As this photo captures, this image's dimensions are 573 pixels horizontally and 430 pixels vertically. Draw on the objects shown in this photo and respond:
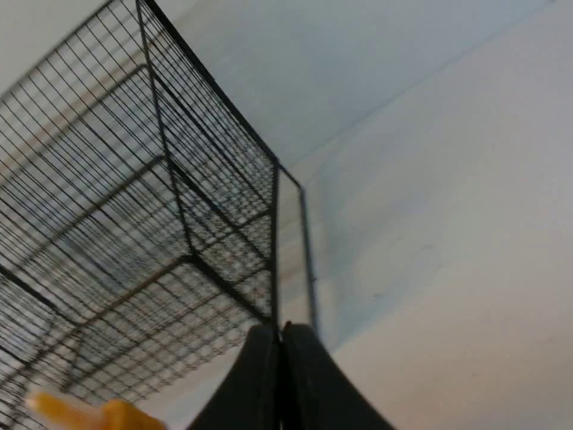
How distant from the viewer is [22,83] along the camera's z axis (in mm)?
553

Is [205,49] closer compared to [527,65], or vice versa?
[527,65]

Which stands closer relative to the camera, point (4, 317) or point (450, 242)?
point (450, 242)

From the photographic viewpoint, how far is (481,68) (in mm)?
500

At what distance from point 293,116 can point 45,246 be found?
35.5cm

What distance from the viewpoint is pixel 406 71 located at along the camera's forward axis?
0.56 m

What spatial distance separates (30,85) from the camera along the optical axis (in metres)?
0.56

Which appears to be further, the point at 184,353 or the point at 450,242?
the point at 184,353

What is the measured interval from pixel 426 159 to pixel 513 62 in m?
0.12

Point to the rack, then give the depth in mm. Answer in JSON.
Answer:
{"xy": [97, 239], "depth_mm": 672}

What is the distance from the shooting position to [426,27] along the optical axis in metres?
0.53

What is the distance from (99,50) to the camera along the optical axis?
1.773ft

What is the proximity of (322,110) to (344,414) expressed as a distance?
52.5cm

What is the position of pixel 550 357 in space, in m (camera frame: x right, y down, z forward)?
(0.127, 0.069, 0.267)

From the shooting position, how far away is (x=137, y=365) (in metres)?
0.55

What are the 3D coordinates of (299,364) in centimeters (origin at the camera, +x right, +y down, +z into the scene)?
(0.2, 2.6, 9.4)

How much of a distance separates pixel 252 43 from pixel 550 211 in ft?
1.08

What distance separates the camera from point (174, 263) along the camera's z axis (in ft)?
1.05
